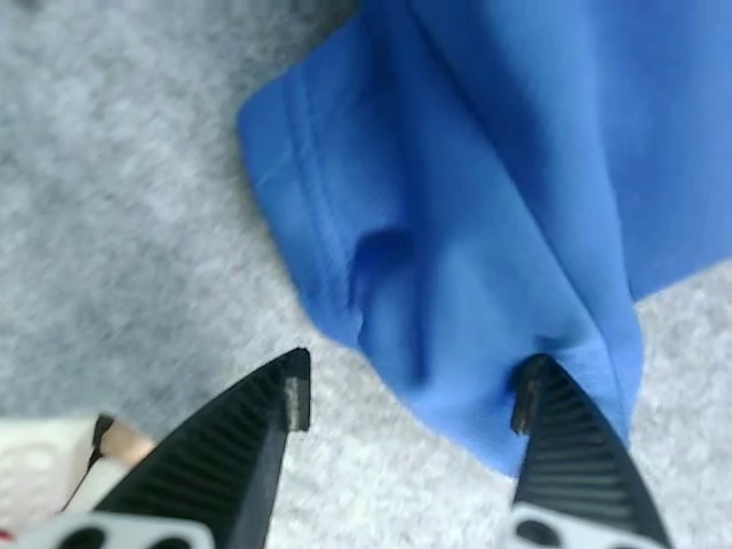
In this image, the depth of the spot at (61, 416) is roughly 15 cm.
The straight-line distance between the spot at (520, 289) and the spot at (61, 416) is 14 cm.
The spot at (379, 263) has a depth from the camera of 13 cm.
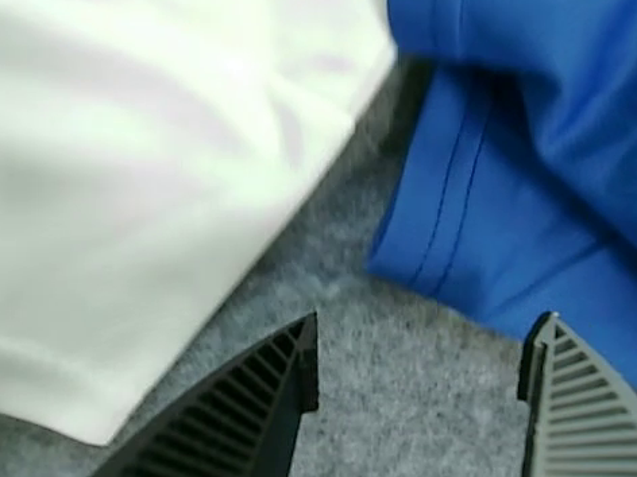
In this image, the depth of the spot at (629, 325) is roughly 14 cm.
The straight-line distance between the spot at (428, 190) and the spot at (485, 406) is 6 cm.
The spot at (24, 208) has a depth from the camera of 13 cm.
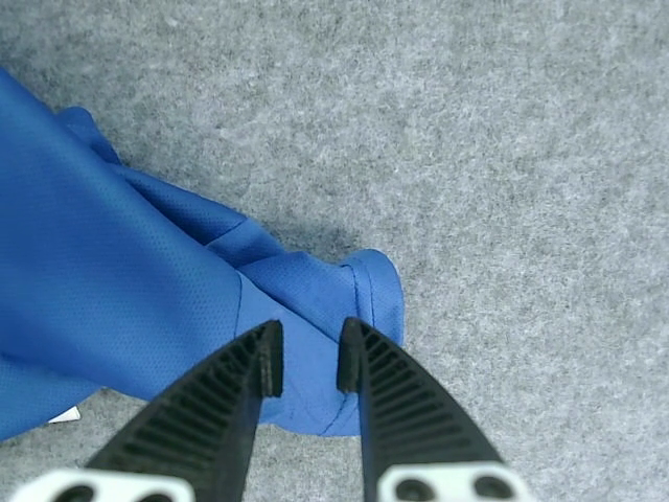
In this image, the depth of the spot at (580, 323) is roughly 21 cm.
The straight-line distance between the spot at (580, 323) and the spot at (459, 485) is 16 cm.
The spot at (602, 242) has a depth from the camera of 20 cm.
